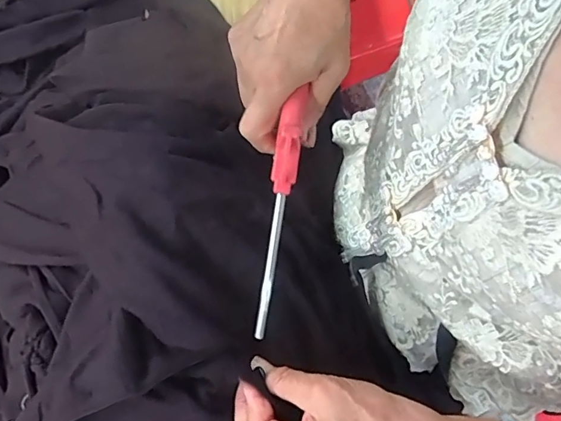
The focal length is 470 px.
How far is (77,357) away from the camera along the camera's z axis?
0.338 metres

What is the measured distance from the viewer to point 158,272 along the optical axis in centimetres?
35.4

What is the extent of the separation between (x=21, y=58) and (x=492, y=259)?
0.648 metres

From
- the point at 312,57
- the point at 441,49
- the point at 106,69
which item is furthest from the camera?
the point at 106,69

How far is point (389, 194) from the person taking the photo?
0.365m

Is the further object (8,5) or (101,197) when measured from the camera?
(8,5)

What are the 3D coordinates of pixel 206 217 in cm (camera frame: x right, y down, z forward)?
(-5.9, 0.5, 37.8)

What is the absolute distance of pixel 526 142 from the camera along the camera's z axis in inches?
10.08

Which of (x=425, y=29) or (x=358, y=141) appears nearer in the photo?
(x=425, y=29)

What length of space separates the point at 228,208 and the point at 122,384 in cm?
15.2

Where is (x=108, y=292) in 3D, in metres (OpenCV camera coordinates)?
(-0.128, 0.061, 0.352)

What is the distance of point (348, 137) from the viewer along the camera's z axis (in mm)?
521

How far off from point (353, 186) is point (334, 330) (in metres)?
0.151

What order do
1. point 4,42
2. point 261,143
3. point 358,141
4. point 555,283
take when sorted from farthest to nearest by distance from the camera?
1. point 4,42
2. point 358,141
3. point 261,143
4. point 555,283

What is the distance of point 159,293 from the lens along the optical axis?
0.350 metres

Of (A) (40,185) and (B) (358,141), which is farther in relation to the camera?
(B) (358,141)

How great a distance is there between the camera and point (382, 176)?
378 millimetres

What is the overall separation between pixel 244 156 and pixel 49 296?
0.200 m

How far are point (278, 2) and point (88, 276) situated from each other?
0.818 ft

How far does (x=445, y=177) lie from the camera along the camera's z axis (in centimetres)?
30.0

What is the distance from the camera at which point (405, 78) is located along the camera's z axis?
32.1 cm

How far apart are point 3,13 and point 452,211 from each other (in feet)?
2.197

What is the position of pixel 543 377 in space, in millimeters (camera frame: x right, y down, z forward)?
(193, 122, 350)
